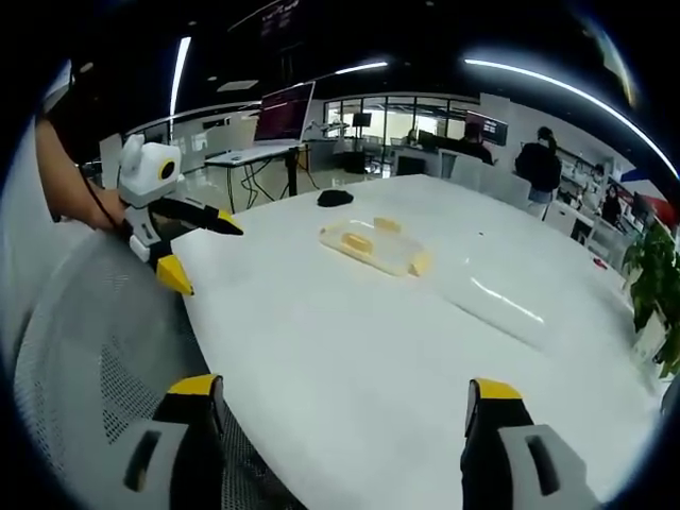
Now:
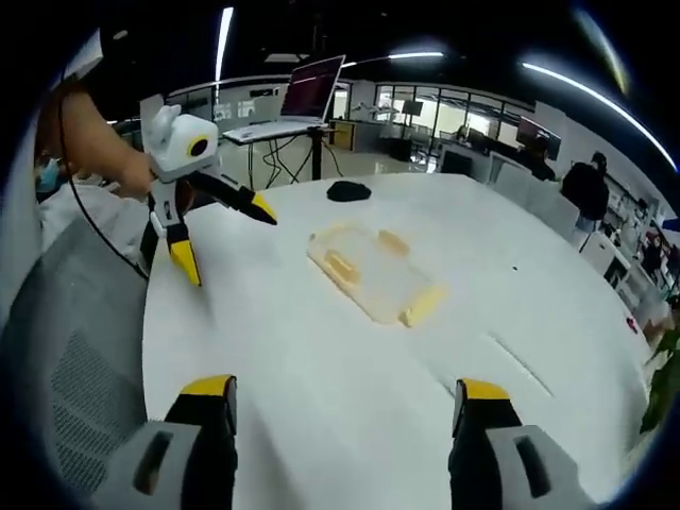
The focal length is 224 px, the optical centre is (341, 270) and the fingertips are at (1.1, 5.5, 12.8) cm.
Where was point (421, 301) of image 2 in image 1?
[421, 259]
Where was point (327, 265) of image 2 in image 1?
[344, 245]
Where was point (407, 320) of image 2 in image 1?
[416, 271]
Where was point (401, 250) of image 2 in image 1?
[394, 229]
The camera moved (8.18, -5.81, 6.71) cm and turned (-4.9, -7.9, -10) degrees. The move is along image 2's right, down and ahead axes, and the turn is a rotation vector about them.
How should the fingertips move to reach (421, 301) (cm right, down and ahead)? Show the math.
Same point in image 1: (421, 259)
Lens distortion: small
With the camera's turn undone = (421, 259) rotated by (4.9, 7.9, 10) degrees = (461, 256)
Parallax in y = 256 - 301 = -45 px
Pixels from centre = 256 - 270 = -14 px
Depth = (focal length * move down - pixels from centre * move ahead) / parallax = (224 * (-5.81) - (-14) * 6.71) / (-45) = (-1301.44 - (-93.94)) / (-45) = -1207.5 / (-45) = 26.8 cm
Right of the camera: about 10.2 cm
Down from the camera: about 3.9 cm
From the fingertips = (right, down, depth) - fingertips = (10.2, 3.9, 26.8) - (1.1, 5.5, 12.8) = (9.1, -1.6, 14.0) cm
Would closing now pinch that exact spot? no
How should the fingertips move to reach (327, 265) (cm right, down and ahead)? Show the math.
Same point in image 1: (344, 245)
Lens distortion: small
With the camera's turn undone = (344, 245) rotated by (4.9, 7.9, 10) degrees = (381, 229)
Parallax in x = 381 - 327 = 54 px
Pixels from centre = 381 - 341 = 40 px
Depth = (focal length * move right - pixels from centre * move ahead) / parallax = (224 * 8.18 - 40 * 6.71) / 54 = (1832.32 - 268.4) / 54 = 1563.92 / 54 = 29.0 cm
Right of the camera = (x - centre x) * depth / focal length = (327 - 341) * 29.0 / 224 = -1.8 cm
Down from the camera = (y - centre y) * depth / focal length = (265 - 270) * 29.0 / 224 = -0.6 cm
From the fingertips = (right, down, depth) - fingertips = (-1.8, -0.6, 29.0) - (1.1, 5.5, 12.8) = (-2.9, -6.1, 16.2) cm
Would closing now pinch that exact spot? no
